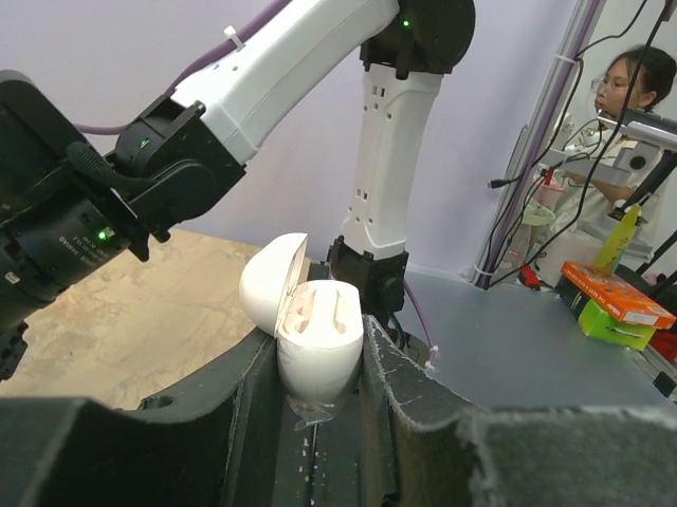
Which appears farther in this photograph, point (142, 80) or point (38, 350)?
point (142, 80)

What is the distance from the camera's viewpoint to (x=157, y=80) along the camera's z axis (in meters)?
0.691

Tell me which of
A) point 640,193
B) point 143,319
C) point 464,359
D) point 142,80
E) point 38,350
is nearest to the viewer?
point 38,350

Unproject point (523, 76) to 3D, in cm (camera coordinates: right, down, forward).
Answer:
(29.3, -29.7, 67.2)

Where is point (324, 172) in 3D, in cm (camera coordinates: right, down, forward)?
(-3.8, -15.3, 75.0)

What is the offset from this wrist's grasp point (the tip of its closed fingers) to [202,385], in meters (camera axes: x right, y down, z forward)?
(-0.020, 0.001, -0.066)

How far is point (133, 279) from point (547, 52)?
723 millimetres

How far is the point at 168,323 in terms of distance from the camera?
0.508m

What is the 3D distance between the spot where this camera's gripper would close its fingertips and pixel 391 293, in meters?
0.329

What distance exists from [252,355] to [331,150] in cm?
66.8

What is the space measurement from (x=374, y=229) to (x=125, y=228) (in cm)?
24.6

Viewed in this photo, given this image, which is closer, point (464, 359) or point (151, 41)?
point (464, 359)

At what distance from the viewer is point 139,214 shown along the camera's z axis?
25.8 cm

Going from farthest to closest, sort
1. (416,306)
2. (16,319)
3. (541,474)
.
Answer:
(416,306) > (16,319) > (541,474)

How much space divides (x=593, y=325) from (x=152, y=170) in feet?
2.388

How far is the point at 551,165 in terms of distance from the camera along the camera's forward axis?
2.384 ft

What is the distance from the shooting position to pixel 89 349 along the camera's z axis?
440 mm

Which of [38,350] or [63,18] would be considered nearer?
[38,350]

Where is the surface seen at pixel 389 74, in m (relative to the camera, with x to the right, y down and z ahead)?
(0.040, -0.164, 0.368)

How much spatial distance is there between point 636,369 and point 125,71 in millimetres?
970

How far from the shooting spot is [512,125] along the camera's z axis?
70.5 centimetres

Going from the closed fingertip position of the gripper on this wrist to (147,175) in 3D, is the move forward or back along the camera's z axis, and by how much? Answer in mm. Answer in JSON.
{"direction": "forward", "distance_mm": 111}

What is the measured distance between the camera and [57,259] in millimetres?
254

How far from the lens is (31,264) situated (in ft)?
0.815

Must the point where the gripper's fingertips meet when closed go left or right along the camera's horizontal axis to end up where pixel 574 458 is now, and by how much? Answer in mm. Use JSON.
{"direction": "right", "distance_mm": 26}

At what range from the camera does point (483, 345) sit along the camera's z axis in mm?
616

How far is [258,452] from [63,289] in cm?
25.2
